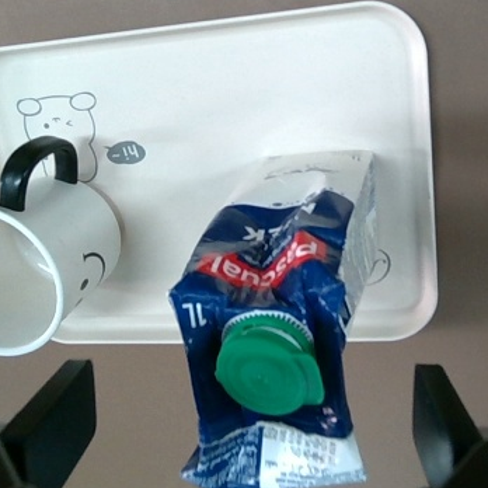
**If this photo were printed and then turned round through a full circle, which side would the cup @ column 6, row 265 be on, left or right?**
left

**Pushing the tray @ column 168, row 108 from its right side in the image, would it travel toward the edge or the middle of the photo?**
the edge

